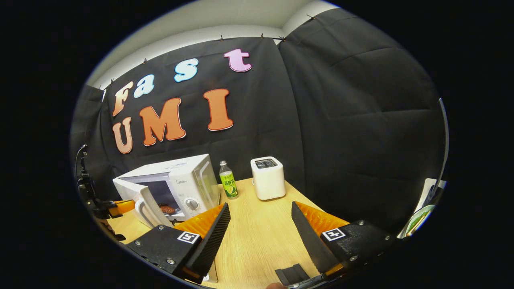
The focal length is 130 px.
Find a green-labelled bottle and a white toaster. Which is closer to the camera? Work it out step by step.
Green-labelled bottle: pixel (227, 184), depth ≈ 54.8 cm
White toaster: pixel (268, 178), depth ≈ 48.0 cm
Comparison: 48.0 < 54.8
Answer: white toaster
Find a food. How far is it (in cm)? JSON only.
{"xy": [166, 208], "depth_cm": 37.1}
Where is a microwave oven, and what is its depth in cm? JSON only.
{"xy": [176, 181], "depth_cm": 30.5}
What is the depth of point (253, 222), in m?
0.365
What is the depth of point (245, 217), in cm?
39.9
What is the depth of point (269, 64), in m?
0.829
